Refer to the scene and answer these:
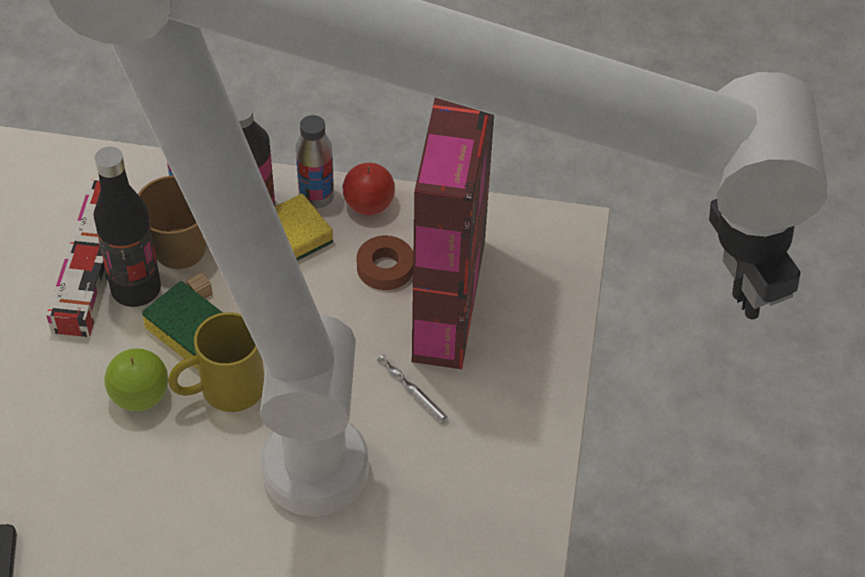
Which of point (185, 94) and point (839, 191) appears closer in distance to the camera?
point (185, 94)

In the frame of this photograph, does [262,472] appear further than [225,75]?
No

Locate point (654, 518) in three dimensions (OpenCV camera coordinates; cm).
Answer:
(35.5, 36.8, 257.0)

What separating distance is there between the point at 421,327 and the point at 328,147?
0.897ft

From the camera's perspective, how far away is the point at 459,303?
1755 millimetres

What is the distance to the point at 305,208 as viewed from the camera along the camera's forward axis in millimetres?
1965

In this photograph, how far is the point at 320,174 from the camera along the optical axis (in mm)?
1950

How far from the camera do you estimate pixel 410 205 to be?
6.578 ft

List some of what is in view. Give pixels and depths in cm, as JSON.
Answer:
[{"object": "bottle", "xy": [124, 233], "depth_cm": 179.4}]

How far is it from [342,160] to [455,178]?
55.57 inches

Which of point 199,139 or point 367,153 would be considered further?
point 367,153

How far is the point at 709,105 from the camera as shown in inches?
50.29

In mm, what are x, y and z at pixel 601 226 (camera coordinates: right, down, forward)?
(209, -76, 1990)

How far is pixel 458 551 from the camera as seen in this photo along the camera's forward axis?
5.619 ft

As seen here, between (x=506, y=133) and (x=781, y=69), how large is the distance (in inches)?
22.88

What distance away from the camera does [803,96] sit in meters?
1.312

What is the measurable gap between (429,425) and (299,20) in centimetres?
71.6

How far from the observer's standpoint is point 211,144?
4.294 ft
